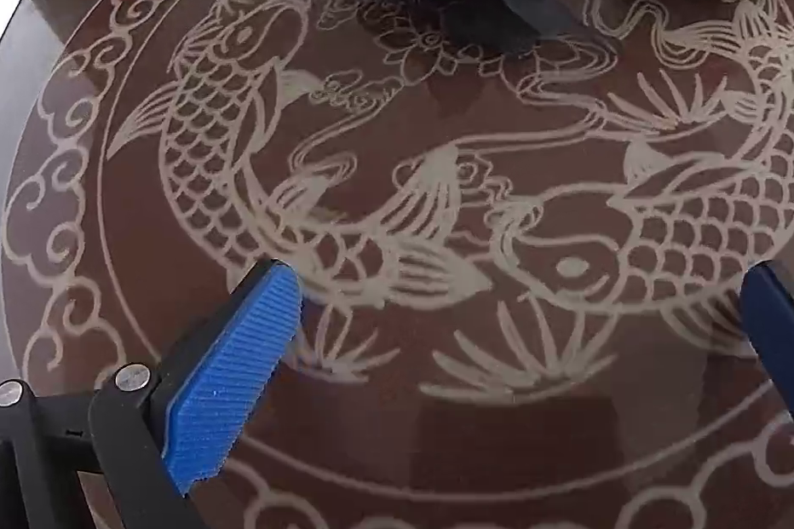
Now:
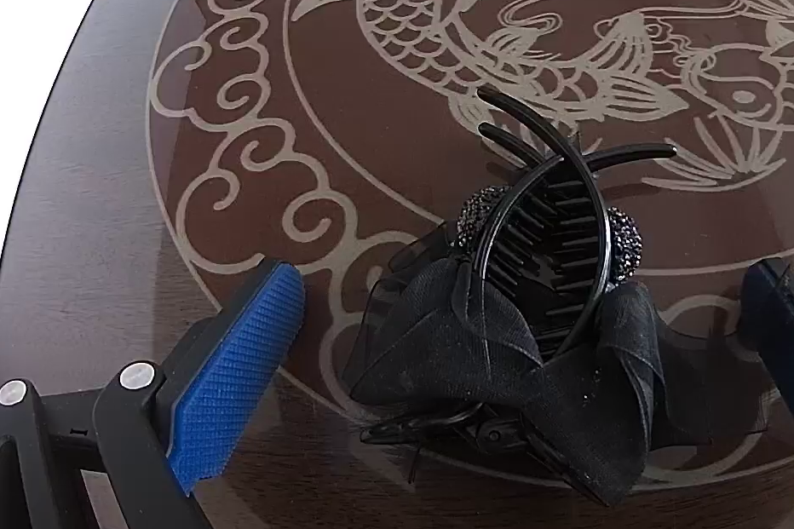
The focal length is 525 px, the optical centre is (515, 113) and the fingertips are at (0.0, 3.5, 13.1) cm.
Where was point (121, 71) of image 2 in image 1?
out of view
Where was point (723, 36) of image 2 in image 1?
[562, 173]
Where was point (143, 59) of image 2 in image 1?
[0, 190]
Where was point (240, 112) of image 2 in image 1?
[63, 265]
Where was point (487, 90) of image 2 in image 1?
[264, 263]
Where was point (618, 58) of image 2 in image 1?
[414, 217]
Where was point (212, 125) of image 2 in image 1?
[43, 278]
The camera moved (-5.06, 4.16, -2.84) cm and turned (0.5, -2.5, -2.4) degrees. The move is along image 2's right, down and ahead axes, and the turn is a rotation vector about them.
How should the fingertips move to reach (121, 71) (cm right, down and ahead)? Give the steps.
Same point in image 1: out of view, so can't triangulate
Depth ≈ 15.4 cm
Right of the camera ≈ -14.6 cm
Down from the camera ≈ -1.6 cm
From the fingertips = (right, down, depth) - fingertips = (-14.6, -1.6, 15.4) - (0.0, 3.5, 13.1) = (-14.6, -5.1, 2.3) cm
If I closed now, would that point be between the fingertips? no
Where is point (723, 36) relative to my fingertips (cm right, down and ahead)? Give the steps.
Same point in image 1: (562, 173)
Lens distortion: small
With the camera's turn undone = (562, 173) rotated by (-0.5, 2.5, 2.4) degrees = (583, 180)
Parallax in y = 180 - 36 = 144 px
Pixels from centre = 180 - 113 = 67 px
Depth = (focal length · move down - pixels from centre · move ahead) / parallax = (525 · 4.16 - 67 · (-2.84)) / 144 = (2184 - (-190.28)) / 144 = 2374.28 / 144 = 16.5 cm
Right of the camera ≈ 7.0 cm
Down from the camera ≈ -2.6 cm
From the fingertips = (right, down, depth) - fingertips = (7.0, -2.6, 16.5) - (0.0, 3.5, 13.1) = (7.0, -6.1, 3.4) cm
If I closed now, would that point be between the fingertips? no
